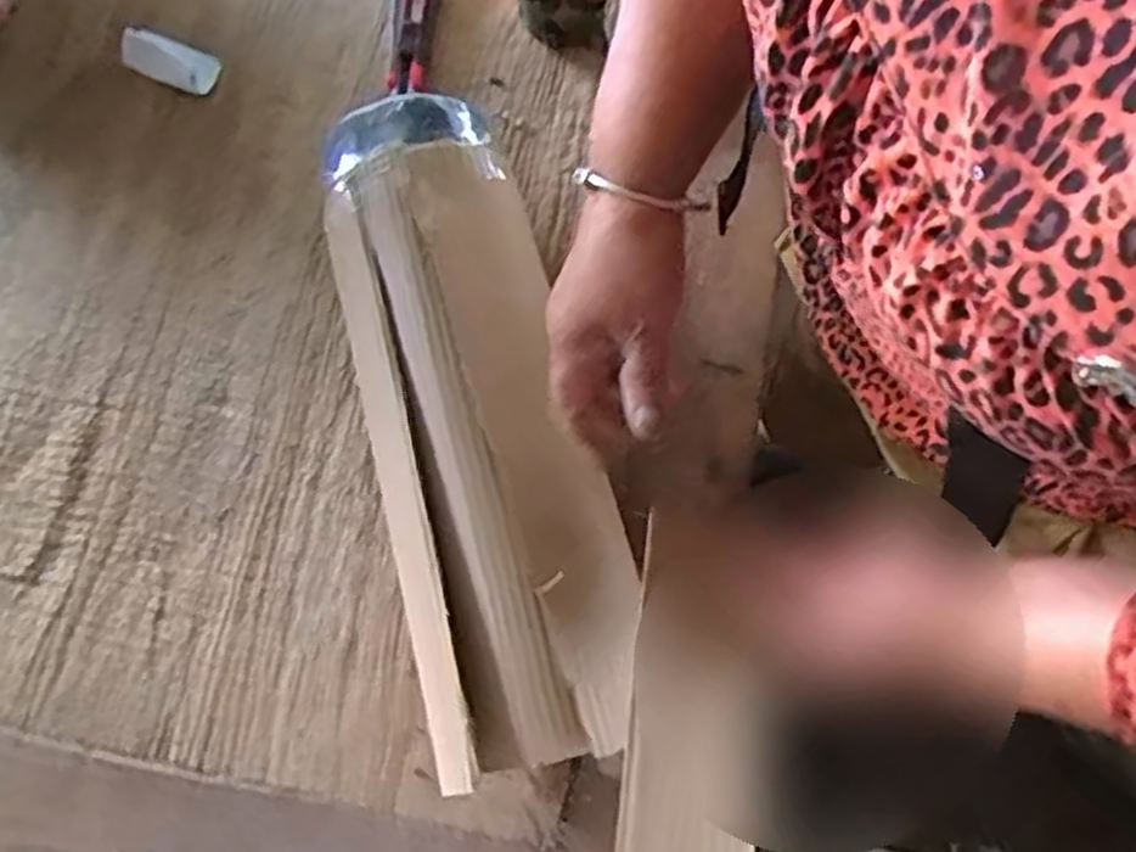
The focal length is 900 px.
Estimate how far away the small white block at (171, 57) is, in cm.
78.3
